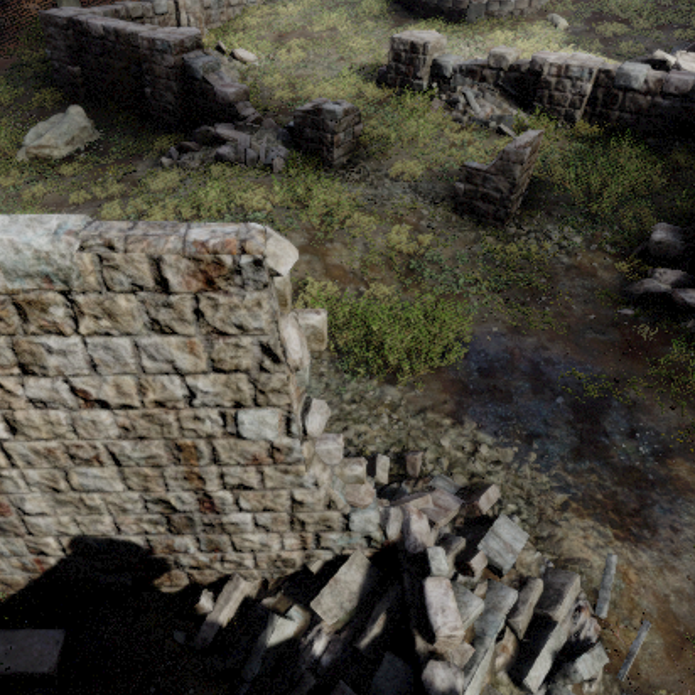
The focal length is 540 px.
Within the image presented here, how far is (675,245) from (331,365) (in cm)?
744

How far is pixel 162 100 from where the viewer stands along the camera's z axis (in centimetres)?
1598

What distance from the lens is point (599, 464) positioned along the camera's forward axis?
28.0 feet

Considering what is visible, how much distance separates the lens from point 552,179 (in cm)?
1387

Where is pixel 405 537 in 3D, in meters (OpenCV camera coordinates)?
(0.69, 2.32, 6.54)

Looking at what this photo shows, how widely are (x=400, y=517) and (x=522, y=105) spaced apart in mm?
13856

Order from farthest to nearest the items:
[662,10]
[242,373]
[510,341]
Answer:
[662,10] > [510,341] > [242,373]

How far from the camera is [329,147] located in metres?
14.0

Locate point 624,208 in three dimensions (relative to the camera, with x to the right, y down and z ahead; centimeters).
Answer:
(633, -317, 1306)

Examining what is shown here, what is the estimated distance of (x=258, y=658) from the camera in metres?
5.98

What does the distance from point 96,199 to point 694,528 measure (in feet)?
46.1

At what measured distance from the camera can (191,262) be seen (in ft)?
12.7

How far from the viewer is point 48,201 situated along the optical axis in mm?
13696

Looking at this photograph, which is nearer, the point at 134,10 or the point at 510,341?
the point at 510,341

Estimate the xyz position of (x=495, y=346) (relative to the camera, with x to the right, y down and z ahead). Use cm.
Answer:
(273, 1, 1035)

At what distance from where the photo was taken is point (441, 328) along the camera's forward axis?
1019cm

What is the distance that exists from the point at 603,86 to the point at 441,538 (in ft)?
44.4

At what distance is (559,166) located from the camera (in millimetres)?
13972

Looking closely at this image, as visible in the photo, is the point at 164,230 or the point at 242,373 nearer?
the point at 164,230

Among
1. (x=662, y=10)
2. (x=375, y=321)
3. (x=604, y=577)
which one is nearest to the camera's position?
(x=604, y=577)

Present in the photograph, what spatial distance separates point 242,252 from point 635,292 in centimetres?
968

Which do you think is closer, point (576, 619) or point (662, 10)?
point (576, 619)

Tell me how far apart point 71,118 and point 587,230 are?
14679mm
